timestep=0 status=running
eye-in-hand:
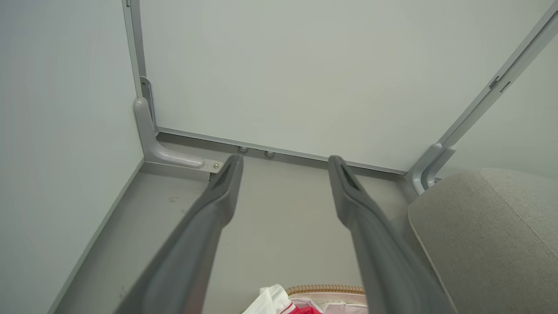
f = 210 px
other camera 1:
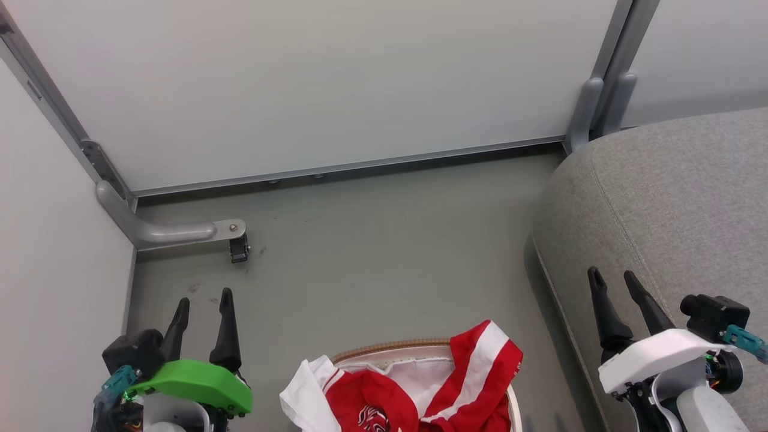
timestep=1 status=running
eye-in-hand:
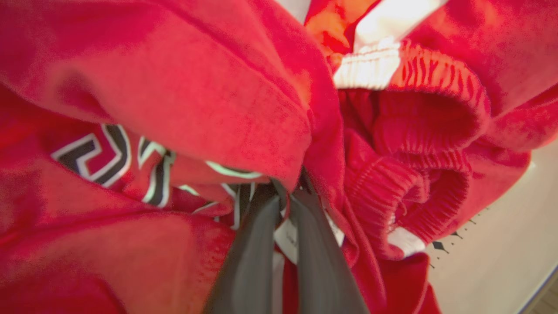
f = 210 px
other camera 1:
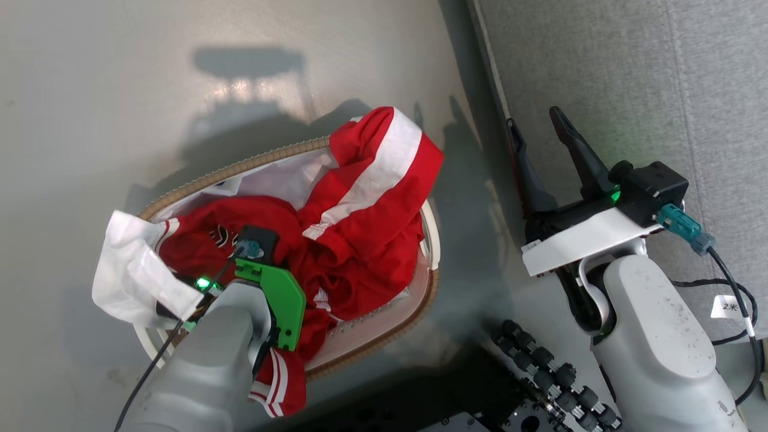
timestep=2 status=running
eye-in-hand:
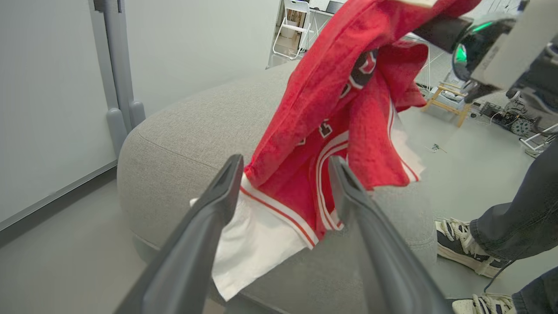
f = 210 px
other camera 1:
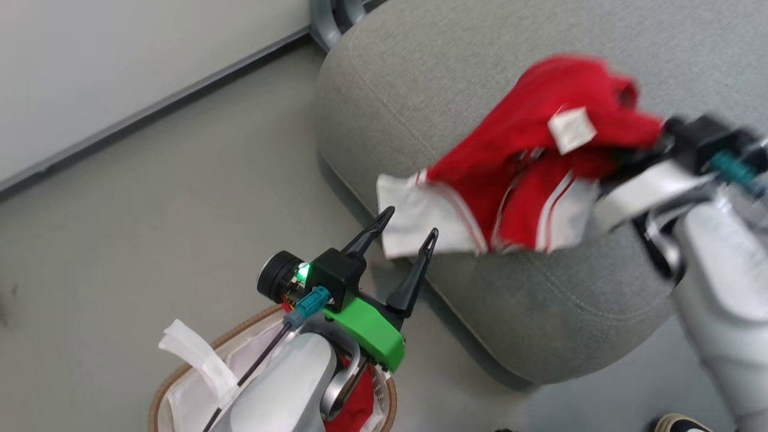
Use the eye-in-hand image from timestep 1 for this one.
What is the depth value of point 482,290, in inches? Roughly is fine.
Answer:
4
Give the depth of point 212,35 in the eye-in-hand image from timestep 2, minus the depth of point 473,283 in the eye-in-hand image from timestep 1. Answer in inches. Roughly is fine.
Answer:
28
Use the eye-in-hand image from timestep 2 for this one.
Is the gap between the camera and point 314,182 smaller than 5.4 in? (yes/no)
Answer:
No.
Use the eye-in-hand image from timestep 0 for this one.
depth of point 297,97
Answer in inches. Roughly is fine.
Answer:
24
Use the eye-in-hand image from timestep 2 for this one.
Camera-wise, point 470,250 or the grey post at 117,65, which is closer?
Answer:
grey post at 117,65
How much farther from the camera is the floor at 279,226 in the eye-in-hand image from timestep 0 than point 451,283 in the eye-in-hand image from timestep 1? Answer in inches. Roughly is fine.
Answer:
19
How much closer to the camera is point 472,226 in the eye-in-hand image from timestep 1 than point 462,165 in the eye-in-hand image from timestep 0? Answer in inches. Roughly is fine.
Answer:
28
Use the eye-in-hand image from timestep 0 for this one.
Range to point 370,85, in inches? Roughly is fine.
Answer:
24
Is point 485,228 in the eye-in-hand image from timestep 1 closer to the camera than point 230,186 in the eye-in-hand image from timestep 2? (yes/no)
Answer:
No.
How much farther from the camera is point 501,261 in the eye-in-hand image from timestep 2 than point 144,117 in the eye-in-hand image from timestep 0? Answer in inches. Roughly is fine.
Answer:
5
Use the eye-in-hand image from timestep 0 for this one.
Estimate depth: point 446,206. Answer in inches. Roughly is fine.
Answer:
20
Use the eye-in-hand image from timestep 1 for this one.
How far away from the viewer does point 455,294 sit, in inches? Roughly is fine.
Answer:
4
